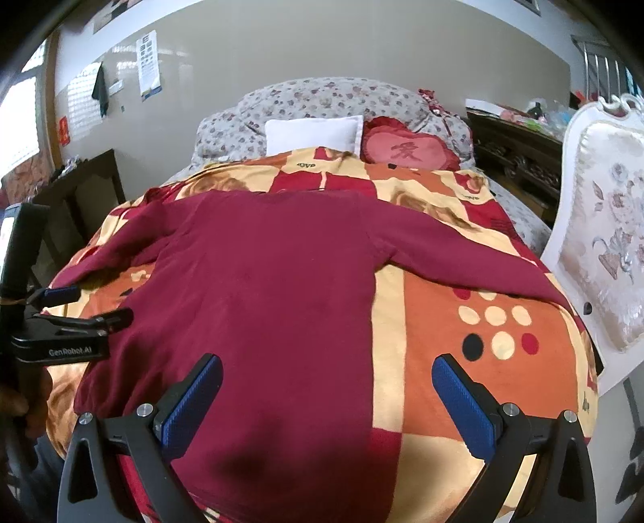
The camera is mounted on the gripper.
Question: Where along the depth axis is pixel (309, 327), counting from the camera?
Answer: 0.259 m

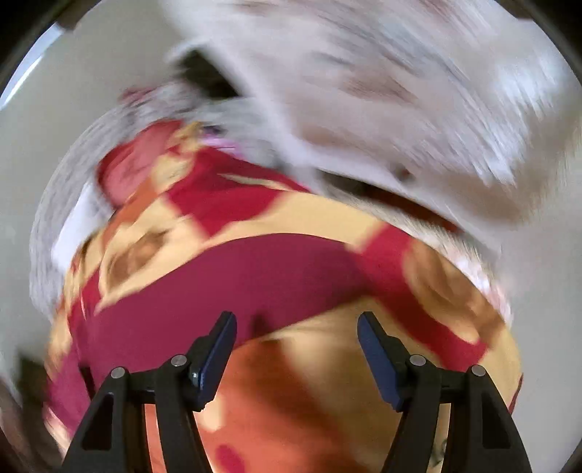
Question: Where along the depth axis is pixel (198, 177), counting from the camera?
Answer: 0.370 m

